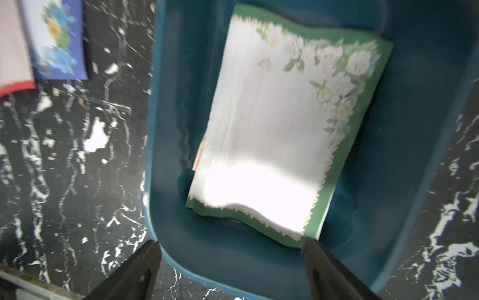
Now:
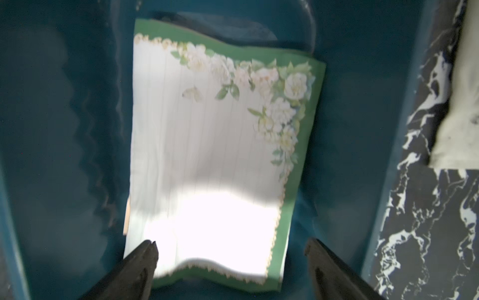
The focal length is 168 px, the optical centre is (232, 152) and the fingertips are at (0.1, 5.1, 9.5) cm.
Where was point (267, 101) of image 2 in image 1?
[329, 75]
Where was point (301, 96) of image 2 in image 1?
[363, 72]
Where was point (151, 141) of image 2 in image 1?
[228, 97]
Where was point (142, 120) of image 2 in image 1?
[224, 80]
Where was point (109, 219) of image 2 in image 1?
[186, 153]
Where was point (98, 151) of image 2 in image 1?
[189, 99]
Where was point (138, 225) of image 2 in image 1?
[206, 163]
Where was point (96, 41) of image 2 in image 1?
[206, 19]
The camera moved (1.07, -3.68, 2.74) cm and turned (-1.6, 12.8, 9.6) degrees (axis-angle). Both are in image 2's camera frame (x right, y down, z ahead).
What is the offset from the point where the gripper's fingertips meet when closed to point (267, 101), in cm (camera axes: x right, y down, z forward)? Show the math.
Same point in image 1: (329, 75)
Lens distortion: small
With the camera's turn undone = (329, 75) rotated by (1.6, -12.8, -9.6) degrees = (272, 65)
Disparity in y = 65 − 101 = -36 px
Pixels from centre = 65 − 152 = -87 px
Depth = (focal length × move down − pixels from centre × move ahead) / disparity = (168 × (-3.68) − (-87) × 2.74) / (-36) = (-618.24 − (-238.38)) / (-36) = -379.86 / (-36) = 10.6 cm
Right of the camera ≈ 2.2 cm
Down from the camera ≈ -3.0 cm
Offset = (right, down, depth) − fingertips = (2.2, -3.0, 10.6) − (0.1, 5.1, 9.5) = (2.1, -8.1, 1.1) cm
Between the fingers? no
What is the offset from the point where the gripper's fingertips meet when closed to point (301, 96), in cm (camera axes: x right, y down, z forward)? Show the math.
Same point in image 1: (363, 72)
Lens distortion: small
With the camera's turn undone = (363, 72) rotated by (1.6, -12.8, -9.6) degrees = (299, 61)
Disparity in y = 61 − 96 = -35 px
Pixels from centre = 61 − 152 = -91 px
Depth = (focal length × move down − pixels from centre × move ahead) / disparity = (168 × (-3.68) − (-91) × 2.74) / (-35) = (-618.24 − (-249.34)) / (-35) = -368.9 / (-35) = 10.5 cm
Right of the camera ≈ 4.4 cm
Down from the camera ≈ -3.2 cm
Offset = (right, down, depth) − fingertips = (4.4, -3.2, 10.5) − (0.1, 5.1, 9.5) = (4.3, -8.3, 1.0) cm
Between the fingers? no
